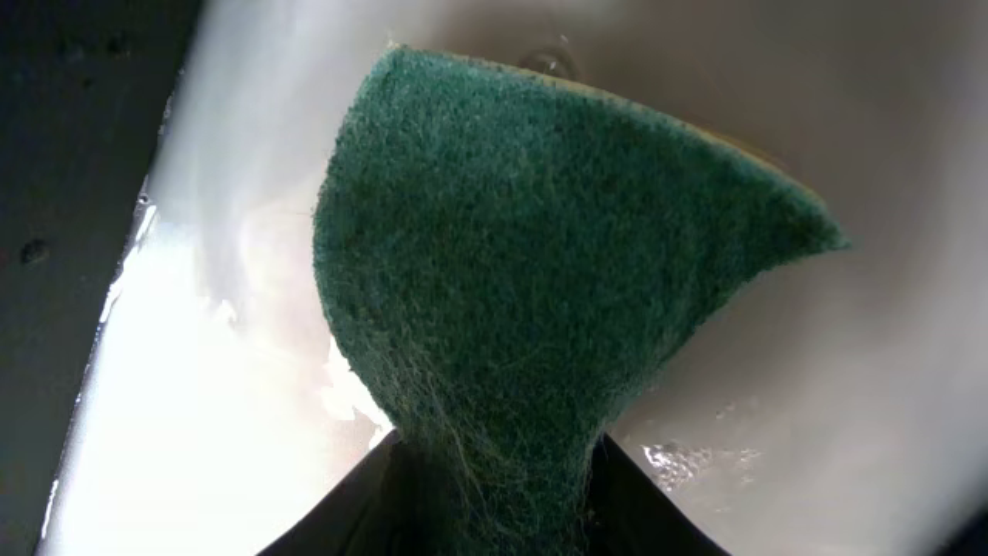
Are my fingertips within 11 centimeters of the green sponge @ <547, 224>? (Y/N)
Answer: Y.
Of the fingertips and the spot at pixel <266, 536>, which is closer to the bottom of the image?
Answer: The spot at pixel <266, 536>.
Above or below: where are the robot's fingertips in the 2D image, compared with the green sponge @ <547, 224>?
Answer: Below.
